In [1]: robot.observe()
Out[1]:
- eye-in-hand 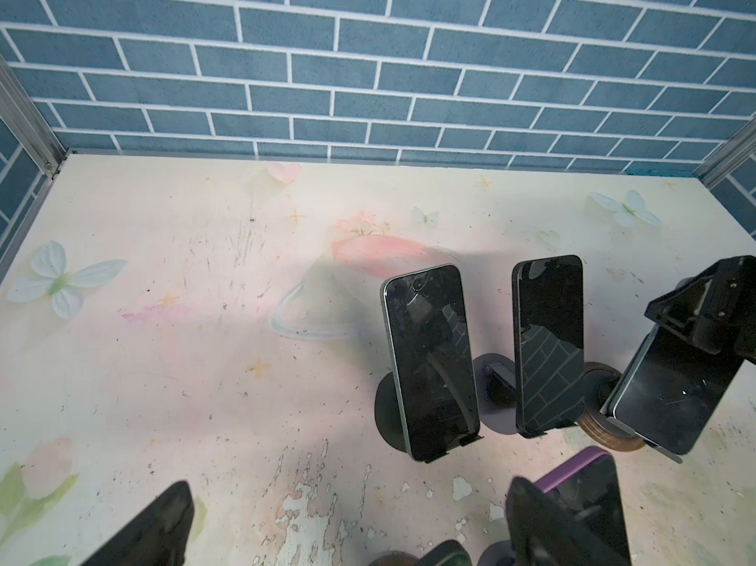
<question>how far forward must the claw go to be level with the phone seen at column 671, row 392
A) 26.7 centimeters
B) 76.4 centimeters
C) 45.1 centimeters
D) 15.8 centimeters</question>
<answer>D</answer>
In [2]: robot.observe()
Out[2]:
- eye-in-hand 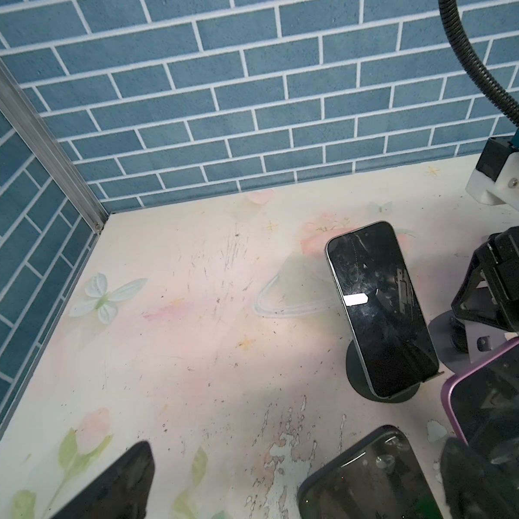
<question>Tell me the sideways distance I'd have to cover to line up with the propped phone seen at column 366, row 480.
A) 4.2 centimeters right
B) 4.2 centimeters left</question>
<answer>A</answer>
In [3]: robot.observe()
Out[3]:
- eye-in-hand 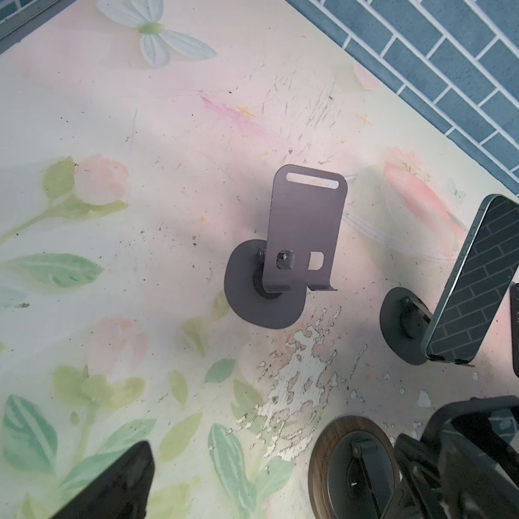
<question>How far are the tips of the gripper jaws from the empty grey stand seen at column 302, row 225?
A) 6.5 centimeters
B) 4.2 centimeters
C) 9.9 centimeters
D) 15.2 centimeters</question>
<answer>D</answer>
